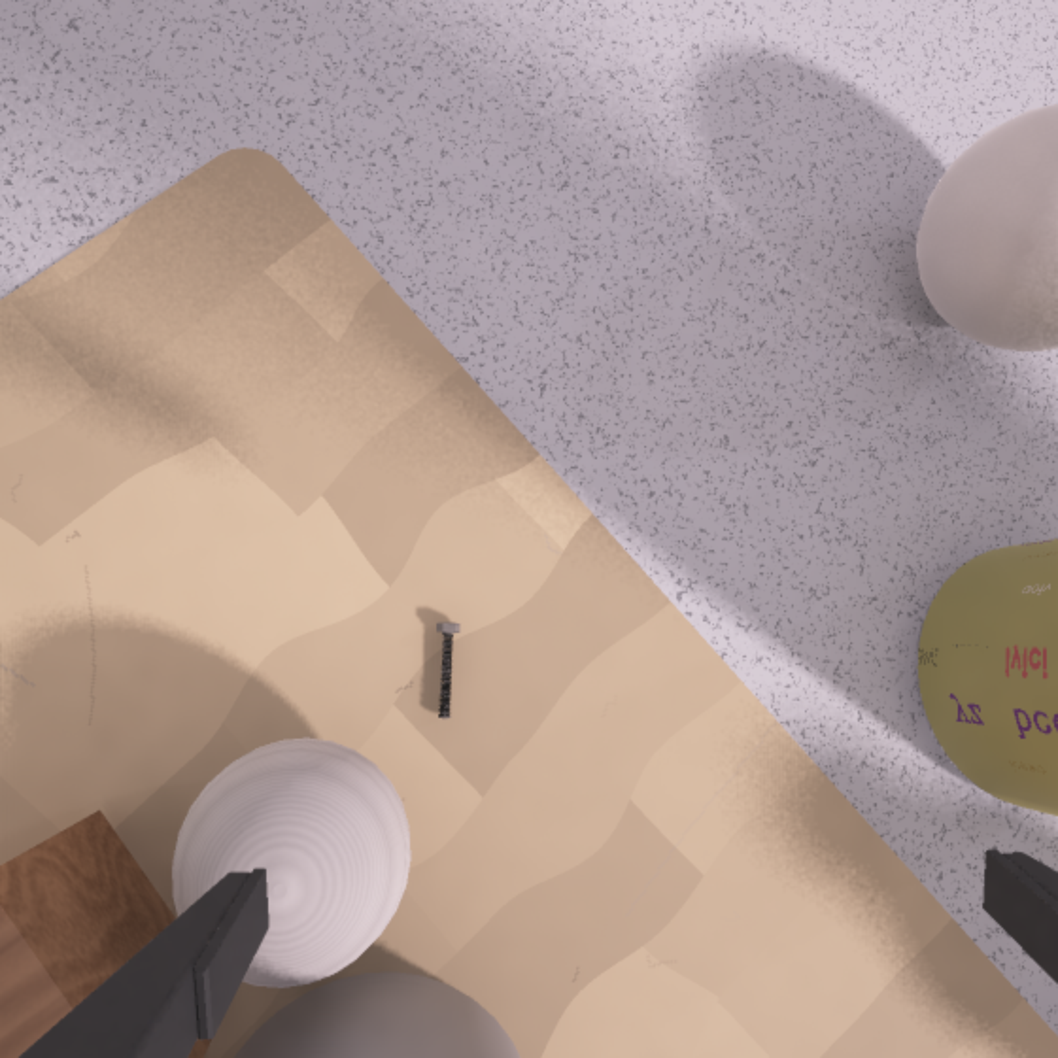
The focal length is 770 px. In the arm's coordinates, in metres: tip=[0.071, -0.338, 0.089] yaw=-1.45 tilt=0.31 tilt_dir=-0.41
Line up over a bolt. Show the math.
Bolt: pixel (446, 665)
Going straight down, the gripper lands at: (522, 776)
Gap right in the image ~ -0.017 m
Gap up in the image ~ 0.025 m
Image right, in the arm's axes = (cos(yaw), sin(yaw)) = (cos(-1.45), sin(-1.45)) = (0.121, -0.993)
Image up, in the arm's axes = (-sin(yaw), cos(yaw)) = (0.993, 0.121)
Move = gap right * image right + gap up * image up = -0.017 * (0.121, -0.993) + 0.025 * (0.993, 0.121) = (0.023, 0.020) m
New position = tip + move = (0.071, -0.338) + (0.023, 0.020) = (0.094, -0.318) m
Distance to move = sqrt(0.023**2 + 0.020**2) = 0.030 m
Lined up already (within 0.02 m)? 0.030 >= 0.02, so no
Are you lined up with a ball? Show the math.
Ball: pixel (307, 851)
Going straight down, the gripper lands at: (522, 776)
Gap right in the image ~ -0.043 m
Gap up in the image ~ -0.003 m
Image right, in the arm's axes = (cos(yaw), sin(yaw)) = (cos(-1.45), sin(-1.45)) = (0.121, -0.993)
Image up, in the arm's axes = (-sin(yaw), cos(yaw)) = (0.993, 0.121)
Move = gap right * image right + gap up * image up = -0.043 * (0.121, -0.993) + (-0.003) * (0.993, 0.121) = (-0.008, 0.042) m
New position = tip + move = (0.071, -0.338) + (-0.008, 0.042) = (0.063, -0.296) m
Distance to move = sqrt((-0.008)**2 + 0.042**2) = 0.043 m
Lined up (within 0.02 m)? 0.043 >= 0.02, so no
